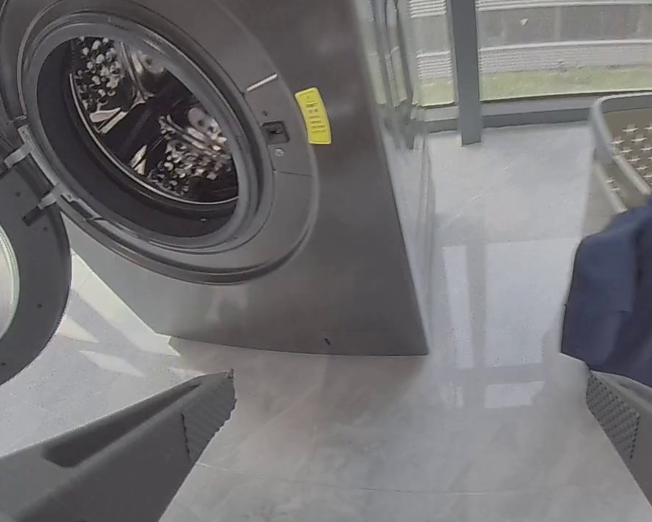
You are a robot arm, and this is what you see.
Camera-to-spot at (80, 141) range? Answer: 49.7 cm
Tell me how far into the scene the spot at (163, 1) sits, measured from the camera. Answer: 26.1 cm
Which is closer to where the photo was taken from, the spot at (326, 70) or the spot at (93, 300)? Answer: The spot at (326, 70)
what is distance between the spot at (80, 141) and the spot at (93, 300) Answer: 63.7 cm
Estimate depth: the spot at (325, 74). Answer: 27.5 cm
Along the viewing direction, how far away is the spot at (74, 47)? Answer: 38.6 cm
